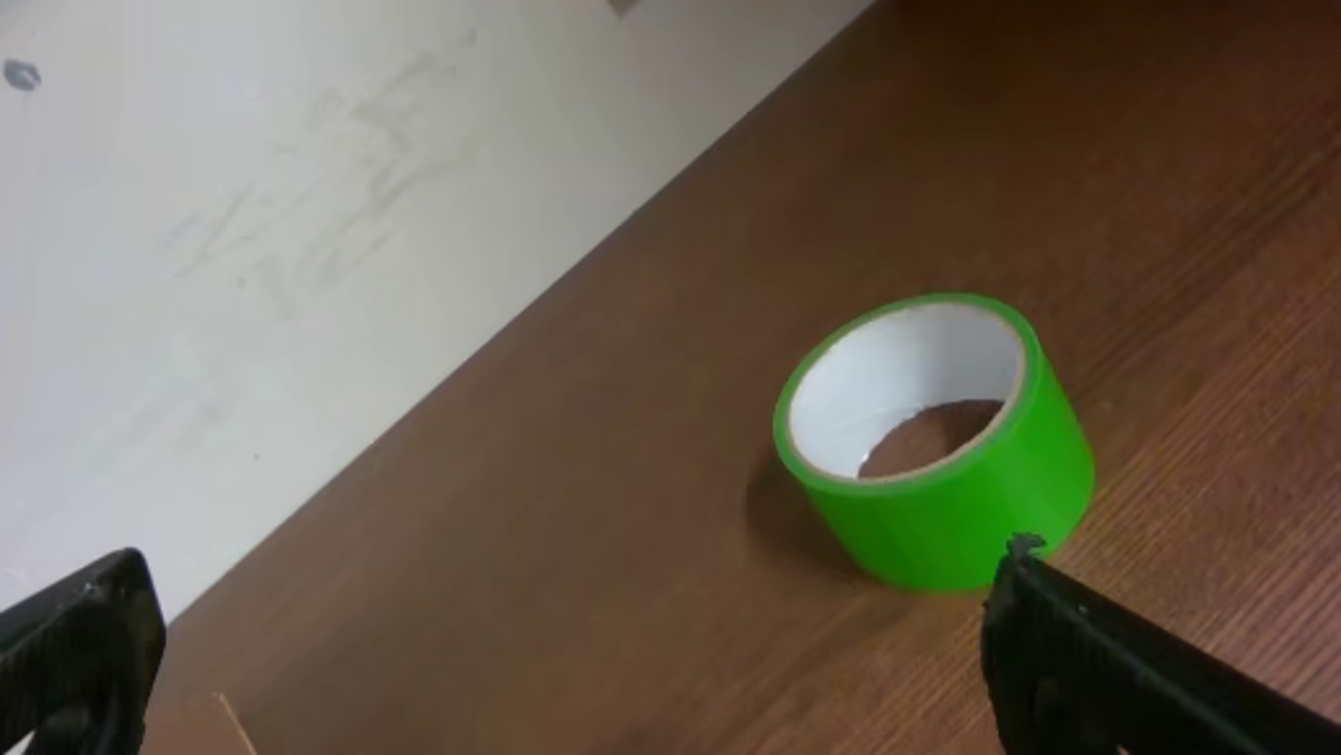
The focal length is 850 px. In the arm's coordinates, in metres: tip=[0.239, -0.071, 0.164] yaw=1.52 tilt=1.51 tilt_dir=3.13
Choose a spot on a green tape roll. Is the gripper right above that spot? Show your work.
Green tape roll: pixel (935, 351)
Spot straight below the gripper: below the image
Gap right in the image ≈ 0.054 m
Gap up in the image ≈ 0.194 m
Image right, in the arm's axes = (cos(yaw), sin(yaw)) = (cos(1.52), sin(1.52)) = (0.051, 0.999)
Image up, in the arm's axes = (-sin(yaw), cos(yaw)) = (-0.999, 0.051)
Move = gap right × image right + gap up × image up = 0.054 × (0.051, 0.999) + 0.194 × (-0.999, 0.051) = (-0.191, 0.064) m
Goal = tip + move = (0.239, -0.071) + (-0.191, 0.064) = (0.048, -0.007) m
Distance to move = √((-0.191)² + 0.064²) = 0.201 m
Lined up (within 0.02 m)? 0.201 ≥ 0.02, so no
